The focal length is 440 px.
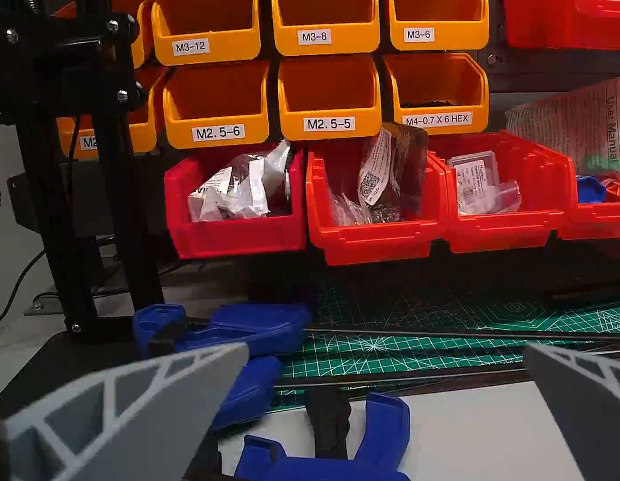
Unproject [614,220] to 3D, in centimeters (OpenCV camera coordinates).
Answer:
(24.5, -1.5, 31.3)

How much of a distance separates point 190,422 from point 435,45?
37.2 cm

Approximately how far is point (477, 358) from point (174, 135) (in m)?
0.325

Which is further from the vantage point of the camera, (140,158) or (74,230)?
(140,158)

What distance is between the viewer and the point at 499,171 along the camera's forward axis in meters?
0.401

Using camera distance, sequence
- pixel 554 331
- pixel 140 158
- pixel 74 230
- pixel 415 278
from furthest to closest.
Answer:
pixel 415 278 > pixel 140 158 > pixel 74 230 > pixel 554 331

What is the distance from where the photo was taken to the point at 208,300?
0.465 meters

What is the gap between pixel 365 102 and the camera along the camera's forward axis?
0.405 meters

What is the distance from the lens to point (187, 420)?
9.2 centimetres

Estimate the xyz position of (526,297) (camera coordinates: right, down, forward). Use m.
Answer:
(0.220, 0.060, 0.419)

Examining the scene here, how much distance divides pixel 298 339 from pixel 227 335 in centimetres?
5.3

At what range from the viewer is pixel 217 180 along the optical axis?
1.264ft

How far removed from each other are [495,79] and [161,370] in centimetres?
47.8

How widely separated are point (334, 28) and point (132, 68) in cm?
16.6

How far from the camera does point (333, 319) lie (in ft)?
1.382

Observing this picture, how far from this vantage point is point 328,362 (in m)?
0.360

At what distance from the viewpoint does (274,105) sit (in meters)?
0.411

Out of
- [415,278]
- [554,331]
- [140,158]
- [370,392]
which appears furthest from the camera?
[415,278]

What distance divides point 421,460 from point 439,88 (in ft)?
1.115

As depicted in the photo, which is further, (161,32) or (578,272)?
(578,272)

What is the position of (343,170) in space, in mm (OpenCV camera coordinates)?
(32, -69, 429)

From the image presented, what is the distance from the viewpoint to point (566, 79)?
0.449 meters

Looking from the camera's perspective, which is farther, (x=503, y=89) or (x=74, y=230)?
(x=503, y=89)
